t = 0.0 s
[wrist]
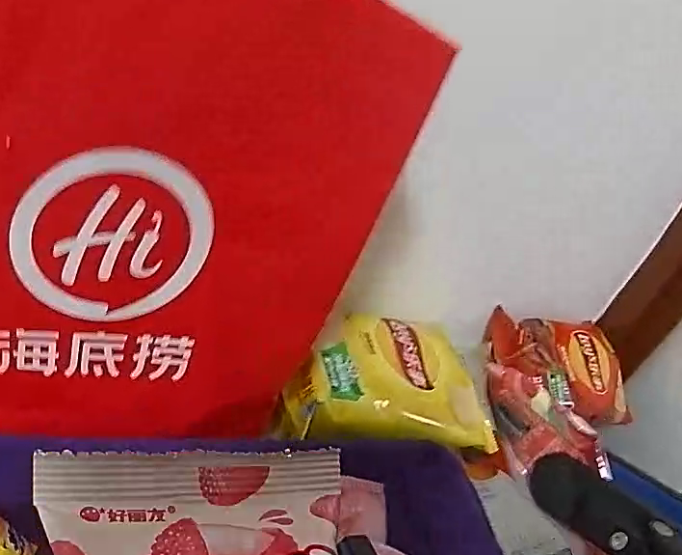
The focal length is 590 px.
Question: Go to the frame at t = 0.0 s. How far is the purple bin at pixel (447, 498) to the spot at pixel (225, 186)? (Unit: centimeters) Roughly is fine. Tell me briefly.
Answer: About 26 cm, straight-line.

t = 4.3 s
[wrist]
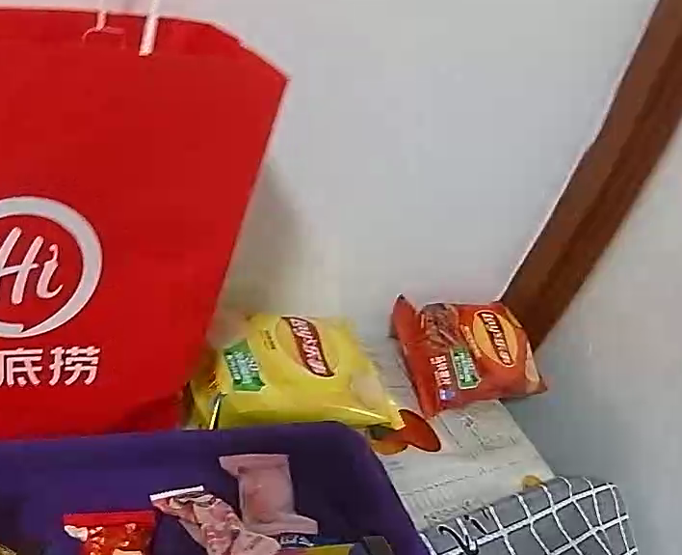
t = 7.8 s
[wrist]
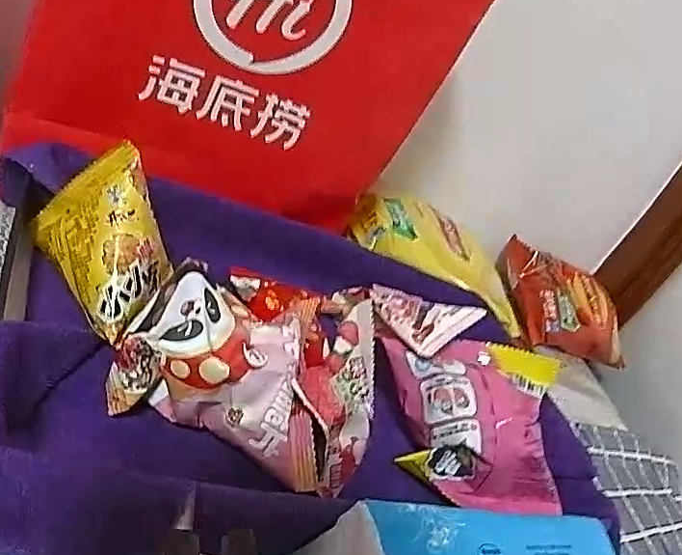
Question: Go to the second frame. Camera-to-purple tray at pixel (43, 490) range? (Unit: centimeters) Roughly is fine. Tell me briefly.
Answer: Estimated at 31 cm.

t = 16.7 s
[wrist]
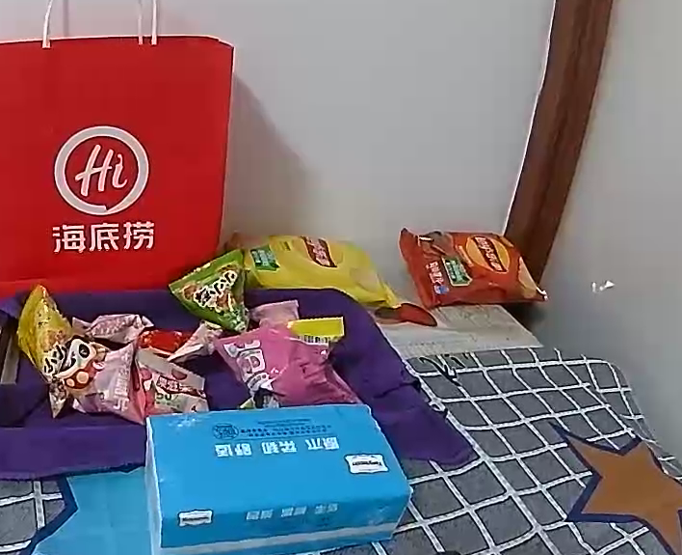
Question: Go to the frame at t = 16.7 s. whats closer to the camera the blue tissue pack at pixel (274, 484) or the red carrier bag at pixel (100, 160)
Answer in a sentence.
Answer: The nearer one is the blue tissue pack.

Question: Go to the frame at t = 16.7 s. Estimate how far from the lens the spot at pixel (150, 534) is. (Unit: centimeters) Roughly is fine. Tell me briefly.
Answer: Roughly 33 cm.

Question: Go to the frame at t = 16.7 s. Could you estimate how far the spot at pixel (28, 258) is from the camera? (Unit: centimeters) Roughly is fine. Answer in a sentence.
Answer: The depth is 50 cm.

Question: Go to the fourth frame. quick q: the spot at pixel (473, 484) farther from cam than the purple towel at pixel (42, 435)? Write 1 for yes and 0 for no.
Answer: 1

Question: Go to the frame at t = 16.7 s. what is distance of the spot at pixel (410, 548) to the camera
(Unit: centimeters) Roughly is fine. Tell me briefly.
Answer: 37 cm or so.

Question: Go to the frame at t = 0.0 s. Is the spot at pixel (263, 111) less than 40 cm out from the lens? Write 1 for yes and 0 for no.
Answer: 1

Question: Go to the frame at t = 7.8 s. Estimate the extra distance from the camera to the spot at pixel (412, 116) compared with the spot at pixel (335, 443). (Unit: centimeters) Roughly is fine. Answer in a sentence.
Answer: My estimate is 13 cm.

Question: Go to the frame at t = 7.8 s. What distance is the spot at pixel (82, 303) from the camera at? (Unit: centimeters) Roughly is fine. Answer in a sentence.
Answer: The camera is 23 cm from the spot at pixel (82, 303).

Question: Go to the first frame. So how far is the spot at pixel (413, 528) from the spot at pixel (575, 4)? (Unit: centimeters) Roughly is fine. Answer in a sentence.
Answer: I get 37 cm.

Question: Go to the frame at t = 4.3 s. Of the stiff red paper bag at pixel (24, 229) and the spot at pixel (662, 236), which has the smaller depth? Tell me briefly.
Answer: The stiff red paper bag at pixel (24, 229), I think.

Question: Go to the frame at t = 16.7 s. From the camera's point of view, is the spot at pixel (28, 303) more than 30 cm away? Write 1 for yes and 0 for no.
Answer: 1

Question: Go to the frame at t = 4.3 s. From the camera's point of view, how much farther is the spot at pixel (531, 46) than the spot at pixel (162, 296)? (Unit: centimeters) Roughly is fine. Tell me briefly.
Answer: 18 cm.

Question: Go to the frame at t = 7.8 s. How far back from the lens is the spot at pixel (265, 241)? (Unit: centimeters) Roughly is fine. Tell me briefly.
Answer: Close to 36 cm.

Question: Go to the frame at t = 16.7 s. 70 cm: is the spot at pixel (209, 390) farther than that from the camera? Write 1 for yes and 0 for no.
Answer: 0

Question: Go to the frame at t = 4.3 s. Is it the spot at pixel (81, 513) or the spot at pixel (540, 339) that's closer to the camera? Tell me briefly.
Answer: The spot at pixel (81, 513), it seems.

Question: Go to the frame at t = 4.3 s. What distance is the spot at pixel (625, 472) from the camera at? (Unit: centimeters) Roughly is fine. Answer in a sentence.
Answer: The camera is 61 cm from the spot at pixel (625, 472).

